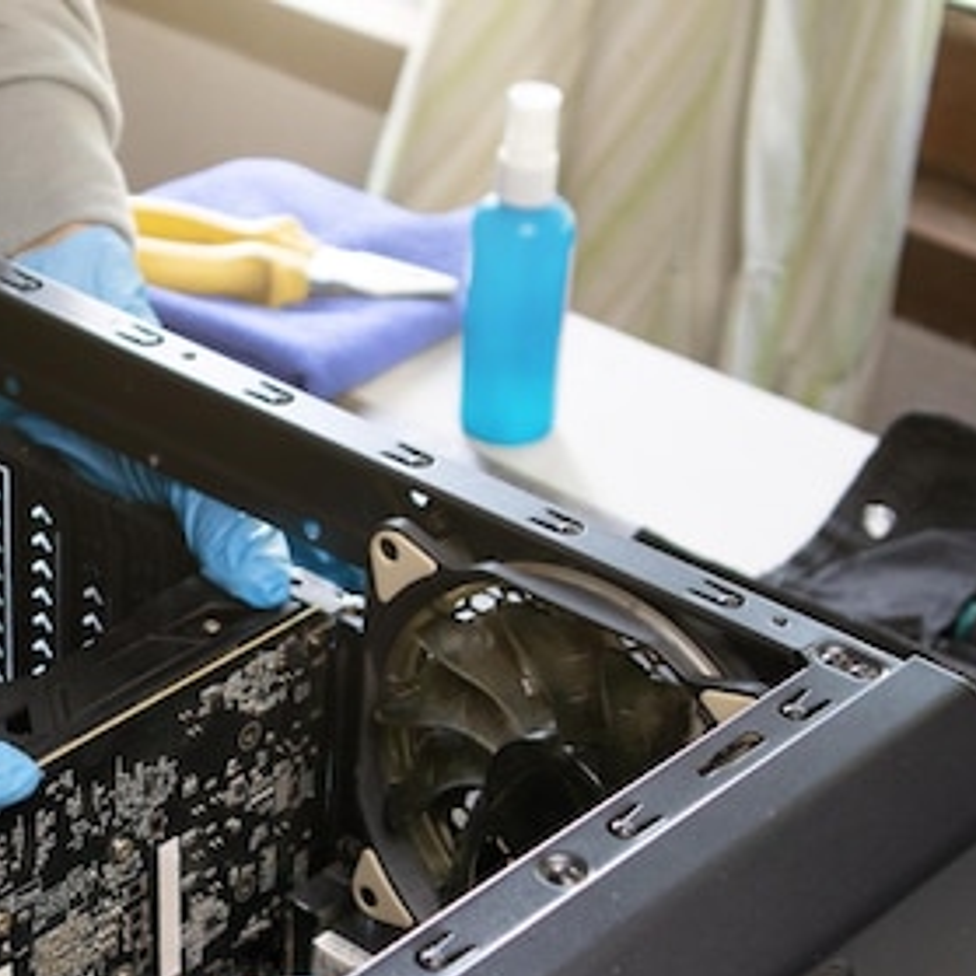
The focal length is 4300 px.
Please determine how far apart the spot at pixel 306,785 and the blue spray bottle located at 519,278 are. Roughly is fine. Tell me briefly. Estimated: 17 in.
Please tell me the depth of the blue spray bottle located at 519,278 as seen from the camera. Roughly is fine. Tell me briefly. The blue spray bottle located at 519,278 sits about 61 in away.
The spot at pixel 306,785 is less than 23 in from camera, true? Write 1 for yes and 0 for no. 0
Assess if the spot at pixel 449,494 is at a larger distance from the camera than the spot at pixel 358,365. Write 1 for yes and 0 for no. 0
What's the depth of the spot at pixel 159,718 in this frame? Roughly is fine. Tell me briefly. I'd estimate 44 in.
